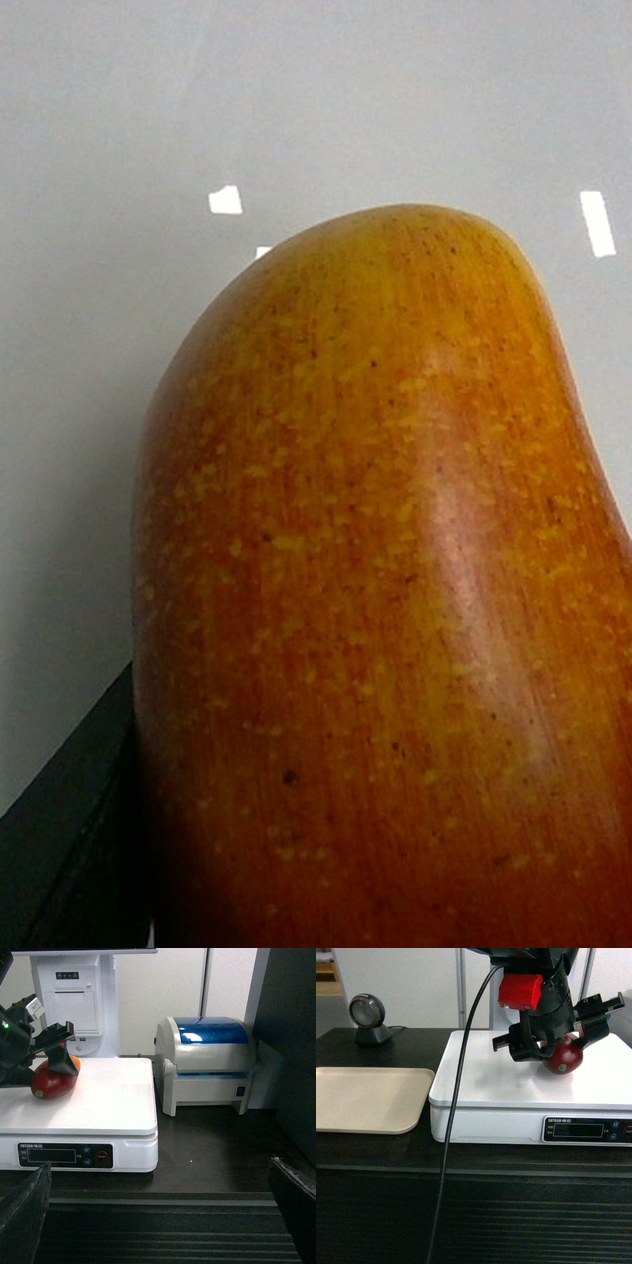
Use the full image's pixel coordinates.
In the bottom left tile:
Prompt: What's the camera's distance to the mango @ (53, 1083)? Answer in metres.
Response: 0.360

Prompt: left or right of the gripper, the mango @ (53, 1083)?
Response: left

